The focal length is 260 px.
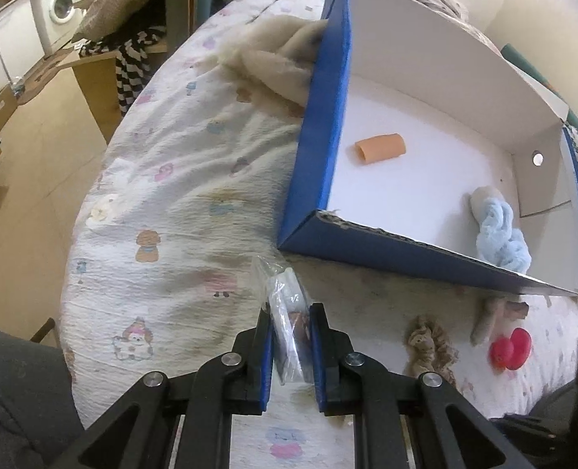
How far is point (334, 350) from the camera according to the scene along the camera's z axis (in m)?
0.085

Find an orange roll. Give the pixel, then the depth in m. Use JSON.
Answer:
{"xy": [380, 149], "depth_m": 0.224}

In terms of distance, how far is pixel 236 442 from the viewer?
0.407 feet

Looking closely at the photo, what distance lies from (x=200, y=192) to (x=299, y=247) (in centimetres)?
9.7

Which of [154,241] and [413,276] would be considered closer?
[154,241]

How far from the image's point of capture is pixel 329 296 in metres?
0.190

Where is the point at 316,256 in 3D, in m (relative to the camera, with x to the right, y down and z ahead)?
(0.021, 0.016, 0.191)

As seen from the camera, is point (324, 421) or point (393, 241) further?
point (324, 421)

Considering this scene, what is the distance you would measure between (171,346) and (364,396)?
0.454ft

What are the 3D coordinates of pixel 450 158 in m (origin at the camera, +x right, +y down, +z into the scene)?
(0.191, -0.091, 0.252)

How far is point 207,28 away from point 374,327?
1.461 feet

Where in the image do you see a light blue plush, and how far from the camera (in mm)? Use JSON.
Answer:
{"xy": [501, 236], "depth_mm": 184}

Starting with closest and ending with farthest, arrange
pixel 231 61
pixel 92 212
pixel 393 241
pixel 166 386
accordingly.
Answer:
pixel 166 386, pixel 393 241, pixel 92 212, pixel 231 61

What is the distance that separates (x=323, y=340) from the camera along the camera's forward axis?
9.1cm

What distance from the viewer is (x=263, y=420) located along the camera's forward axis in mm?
137

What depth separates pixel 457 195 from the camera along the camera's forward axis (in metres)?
0.242

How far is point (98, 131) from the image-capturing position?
0.789 m

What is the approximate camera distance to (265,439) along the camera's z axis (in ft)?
0.423

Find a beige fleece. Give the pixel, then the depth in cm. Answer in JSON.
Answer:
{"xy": [270, 59], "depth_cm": 23.1}

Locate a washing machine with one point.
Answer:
(59, 5)

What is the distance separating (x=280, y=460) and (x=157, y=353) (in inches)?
4.37
